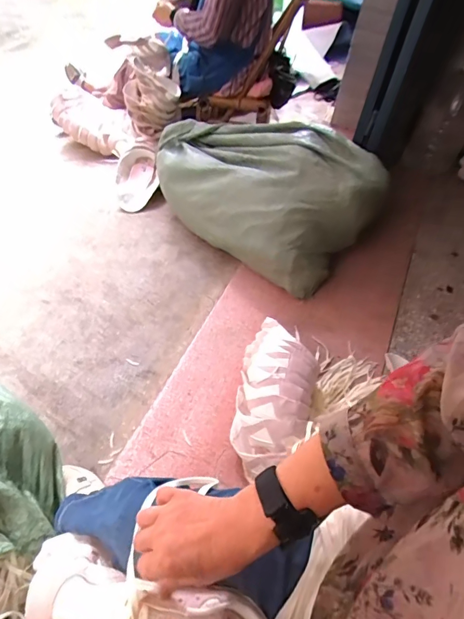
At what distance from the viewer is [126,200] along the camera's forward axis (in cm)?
153.2

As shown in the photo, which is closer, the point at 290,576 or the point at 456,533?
the point at 456,533

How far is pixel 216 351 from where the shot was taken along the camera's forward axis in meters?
1.11

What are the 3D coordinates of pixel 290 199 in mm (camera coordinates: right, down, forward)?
(160, -304, 1122)

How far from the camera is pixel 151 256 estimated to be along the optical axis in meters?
1.38

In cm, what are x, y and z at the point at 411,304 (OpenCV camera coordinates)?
(56.5, -1.7, 127.5)

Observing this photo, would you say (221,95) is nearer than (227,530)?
No

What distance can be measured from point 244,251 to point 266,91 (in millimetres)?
809

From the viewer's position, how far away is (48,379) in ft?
3.44

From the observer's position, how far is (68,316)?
1192mm

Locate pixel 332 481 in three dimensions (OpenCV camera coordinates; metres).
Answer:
(0.081, 0.139, 0.326)

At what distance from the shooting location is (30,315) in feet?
3.92

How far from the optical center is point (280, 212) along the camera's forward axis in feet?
3.72

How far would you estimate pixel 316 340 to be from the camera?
3.826 ft

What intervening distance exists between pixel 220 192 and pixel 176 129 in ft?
0.98

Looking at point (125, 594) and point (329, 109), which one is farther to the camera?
point (329, 109)

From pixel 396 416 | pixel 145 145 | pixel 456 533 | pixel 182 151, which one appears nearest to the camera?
pixel 456 533

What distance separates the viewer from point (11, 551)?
2.260ft

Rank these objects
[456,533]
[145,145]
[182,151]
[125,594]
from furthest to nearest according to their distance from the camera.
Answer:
[145,145]
[182,151]
[125,594]
[456,533]

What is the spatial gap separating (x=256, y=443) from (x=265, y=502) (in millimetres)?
526

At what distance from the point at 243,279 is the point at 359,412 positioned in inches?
38.55

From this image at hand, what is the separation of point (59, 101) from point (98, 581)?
1.79 metres

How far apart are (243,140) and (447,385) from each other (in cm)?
111.5
